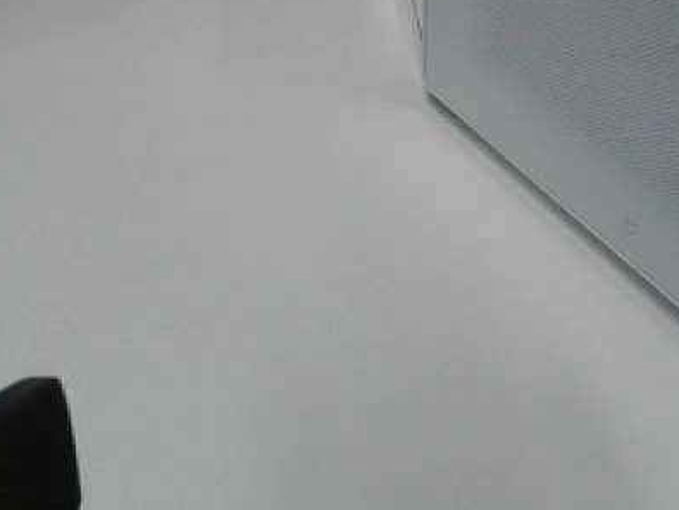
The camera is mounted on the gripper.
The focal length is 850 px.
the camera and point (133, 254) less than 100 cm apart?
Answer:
Yep.
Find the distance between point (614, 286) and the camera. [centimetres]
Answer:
44.4
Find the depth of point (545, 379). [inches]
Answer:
16.3
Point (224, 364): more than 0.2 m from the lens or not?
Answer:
Yep.
